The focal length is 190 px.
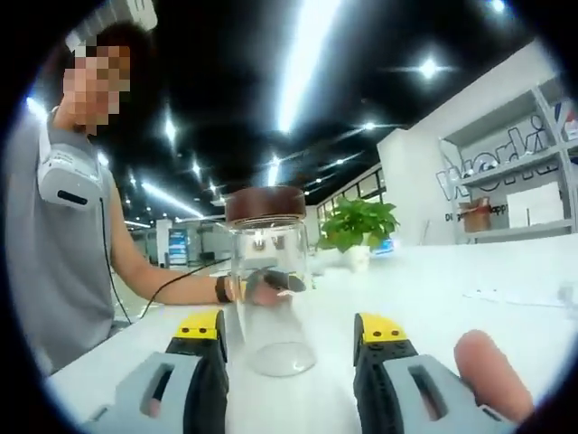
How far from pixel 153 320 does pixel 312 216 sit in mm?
5933

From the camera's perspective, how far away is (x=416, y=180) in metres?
2.594

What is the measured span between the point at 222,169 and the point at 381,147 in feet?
10.982

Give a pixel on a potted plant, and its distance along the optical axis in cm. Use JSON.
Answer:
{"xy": [357, 226], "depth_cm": 70.7}

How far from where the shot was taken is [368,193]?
15.532ft

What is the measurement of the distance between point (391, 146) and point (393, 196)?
93.9 cm

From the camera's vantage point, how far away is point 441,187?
217.8 centimetres

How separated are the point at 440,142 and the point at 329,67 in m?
1.613

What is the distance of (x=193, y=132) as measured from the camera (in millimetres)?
2551

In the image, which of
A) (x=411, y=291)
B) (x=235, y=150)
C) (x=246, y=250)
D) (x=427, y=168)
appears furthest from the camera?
(x=235, y=150)

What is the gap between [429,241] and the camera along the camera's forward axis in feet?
7.919

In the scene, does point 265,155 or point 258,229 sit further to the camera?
point 265,155

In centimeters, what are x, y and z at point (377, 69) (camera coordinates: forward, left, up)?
(174.8, -106.4, 203.3)

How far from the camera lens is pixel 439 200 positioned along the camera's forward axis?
2.232m

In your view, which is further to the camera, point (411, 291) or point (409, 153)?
point (409, 153)

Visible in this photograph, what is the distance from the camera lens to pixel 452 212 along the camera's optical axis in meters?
2.029

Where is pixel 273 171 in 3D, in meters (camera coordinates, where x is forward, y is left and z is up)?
(4.297, 0.533, 1.198)

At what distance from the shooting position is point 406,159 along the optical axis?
2.718 m
